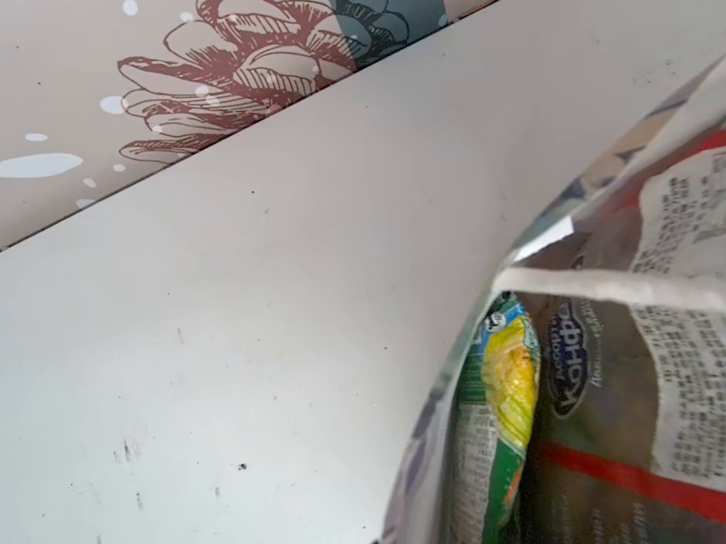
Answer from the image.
What's the distance to pixel column 140, row 114 from the camera position? -> From the lens, pixel column 140, row 114 is about 44.7 centimeters away.
Give me the depth of pixel column 281, row 179. -> The image puts pixel column 281, row 179 at a depth of 44.0 centimeters.
What distance is there between pixel column 222, row 227 and pixel column 307, row 339? -> The segment joining pixel column 222, row 227 and pixel column 307, row 339 has a length of 12.4 centimeters.
18 centimeters — is pixel column 222, row 227 closer than that to the camera? Answer yes or no. -> no
